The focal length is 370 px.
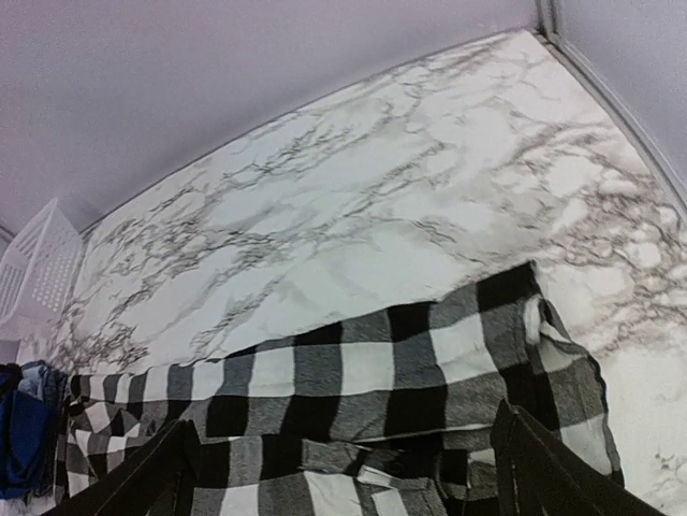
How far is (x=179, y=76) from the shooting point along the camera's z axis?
1.531ft

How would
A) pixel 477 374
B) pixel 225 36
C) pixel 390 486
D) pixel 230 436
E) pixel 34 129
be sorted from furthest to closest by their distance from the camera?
pixel 34 129 > pixel 225 36 > pixel 230 436 > pixel 477 374 > pixel 390 486

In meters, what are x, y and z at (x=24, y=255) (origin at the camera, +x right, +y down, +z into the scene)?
(-0.790, 0.001, 0.712)

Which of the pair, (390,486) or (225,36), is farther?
(225,36)

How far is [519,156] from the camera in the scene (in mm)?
305

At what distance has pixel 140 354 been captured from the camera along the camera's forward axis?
400mm

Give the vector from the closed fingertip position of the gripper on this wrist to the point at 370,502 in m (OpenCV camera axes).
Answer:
(0.021, 0.098, 0.096)

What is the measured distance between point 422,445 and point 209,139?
543 millimetres

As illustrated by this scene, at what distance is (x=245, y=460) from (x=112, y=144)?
56.4cm

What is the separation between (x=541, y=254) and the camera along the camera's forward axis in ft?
0.835

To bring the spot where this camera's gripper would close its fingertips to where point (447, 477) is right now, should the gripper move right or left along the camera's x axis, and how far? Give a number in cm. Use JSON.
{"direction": "right", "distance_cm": 6.9}

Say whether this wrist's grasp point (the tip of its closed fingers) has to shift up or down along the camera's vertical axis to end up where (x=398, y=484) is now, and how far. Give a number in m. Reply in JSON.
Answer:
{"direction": "down", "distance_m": 0.082}

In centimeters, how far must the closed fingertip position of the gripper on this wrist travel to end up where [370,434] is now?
14.0

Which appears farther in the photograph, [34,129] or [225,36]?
[34,129]

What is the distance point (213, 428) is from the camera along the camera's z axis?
0.271 metres

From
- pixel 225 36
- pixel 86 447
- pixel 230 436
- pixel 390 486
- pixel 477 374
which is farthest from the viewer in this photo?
pixel 225 36

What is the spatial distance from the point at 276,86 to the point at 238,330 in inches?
13.95

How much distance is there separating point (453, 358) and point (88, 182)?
0.713 metres

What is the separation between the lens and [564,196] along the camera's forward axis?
26.7 centimetres

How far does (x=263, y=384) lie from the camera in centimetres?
27.9

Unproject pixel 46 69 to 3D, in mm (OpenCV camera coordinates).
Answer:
(-446, -287, 402)

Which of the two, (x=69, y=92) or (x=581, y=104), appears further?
(x=69, y=92)

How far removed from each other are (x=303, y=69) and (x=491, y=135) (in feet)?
0.949

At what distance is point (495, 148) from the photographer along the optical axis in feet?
1.052

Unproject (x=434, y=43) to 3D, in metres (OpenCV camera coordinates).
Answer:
(0.140, -0.296, 0.448)

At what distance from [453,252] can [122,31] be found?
0.503 metres

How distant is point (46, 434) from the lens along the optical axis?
37.3 centimetres
